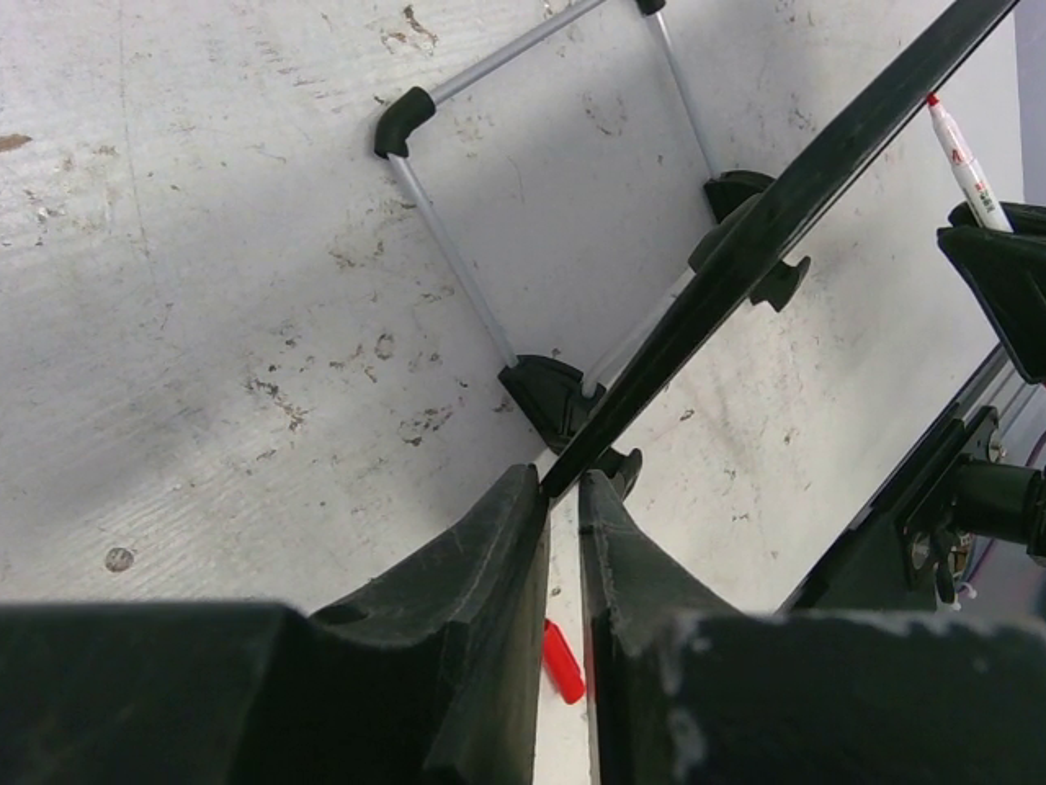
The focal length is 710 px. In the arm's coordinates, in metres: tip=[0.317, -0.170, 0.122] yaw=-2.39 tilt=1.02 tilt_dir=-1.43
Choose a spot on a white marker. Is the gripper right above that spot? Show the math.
White marker: at (970, 172)
Where the gripper would land: (336, 424)
Offset right in the image ≈ 0.226 m
Offset up in the image ≈ 0.097 m
Image right, in the arm's axes = (cos(yaw), sin(yaw)) = (cos(-2.39), sin(-2.39)) = (-0.731, -0.683)
Image up, in the arm's axes = (-sin(yaw), cos(yaw)) = (0.683, -0.731)
Move = offset right · image right + offset up · image up = 0.226 · (-0.731, -0.683) + 0.097 · (0.683, -0.731) = (-0.099, -0.225) m
Goal = tip + move = (0.317, -0.170) + (-0.099, -0.225) = (0.218, -0.395) m
Length of the move = √((-0.099)² + (-0.225)²) = 0.246 m
Lined up (within 0.02 m)? 0.246 ≥ 0.02, so no
